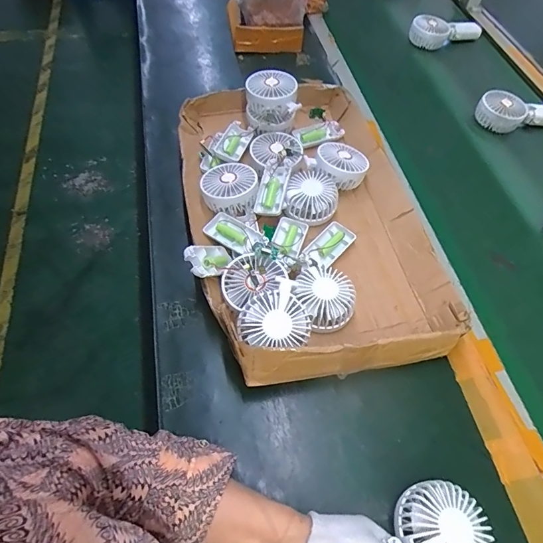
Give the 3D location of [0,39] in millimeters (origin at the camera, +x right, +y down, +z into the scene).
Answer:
(-1133, -970, 1617)

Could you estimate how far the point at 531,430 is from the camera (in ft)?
1.525

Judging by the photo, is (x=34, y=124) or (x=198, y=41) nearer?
(x=198, y=41)

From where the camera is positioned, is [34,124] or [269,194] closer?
[269,194]

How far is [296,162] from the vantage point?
2.083ft

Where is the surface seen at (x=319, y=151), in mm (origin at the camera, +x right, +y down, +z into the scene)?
(79, -199, 639)

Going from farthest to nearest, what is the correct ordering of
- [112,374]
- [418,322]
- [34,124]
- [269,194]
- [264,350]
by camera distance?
[34,124], [112,374], [269,194], [418,322], [264,350]

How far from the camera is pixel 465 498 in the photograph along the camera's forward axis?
392mm

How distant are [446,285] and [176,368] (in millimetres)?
373

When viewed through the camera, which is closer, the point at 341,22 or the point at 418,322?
the point at 418,322

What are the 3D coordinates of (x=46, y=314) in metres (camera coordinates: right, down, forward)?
(-0.767, 0.146, 1.317)

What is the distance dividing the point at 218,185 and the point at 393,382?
371mm

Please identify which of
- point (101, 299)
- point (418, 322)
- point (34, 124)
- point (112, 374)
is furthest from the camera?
point (34, 124)

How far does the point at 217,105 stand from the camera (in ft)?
2.345

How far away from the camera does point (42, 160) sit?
1.437 metres

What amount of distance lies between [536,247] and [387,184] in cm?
26.1

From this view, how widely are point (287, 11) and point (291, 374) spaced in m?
0.771

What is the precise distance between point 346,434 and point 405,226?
0.319 meters

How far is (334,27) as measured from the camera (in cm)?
95.0

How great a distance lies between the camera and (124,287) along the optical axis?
52.10 inches

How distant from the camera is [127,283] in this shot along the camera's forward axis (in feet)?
4.353

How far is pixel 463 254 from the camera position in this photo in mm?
615

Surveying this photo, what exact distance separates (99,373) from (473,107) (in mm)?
1208
